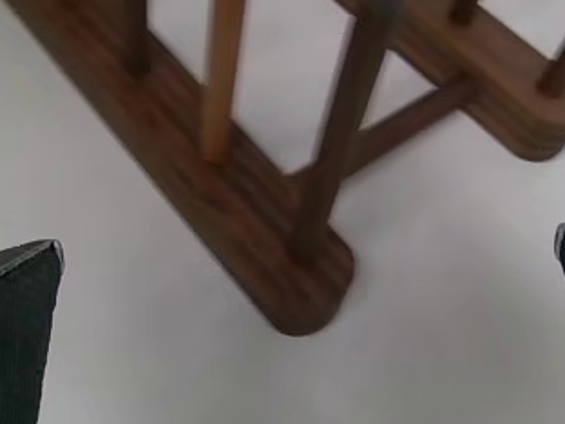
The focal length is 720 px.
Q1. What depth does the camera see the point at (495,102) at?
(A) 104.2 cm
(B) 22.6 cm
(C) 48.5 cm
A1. (B)

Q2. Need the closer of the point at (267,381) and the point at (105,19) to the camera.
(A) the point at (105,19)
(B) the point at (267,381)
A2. (B)

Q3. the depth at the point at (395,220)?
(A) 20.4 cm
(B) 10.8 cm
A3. (A)

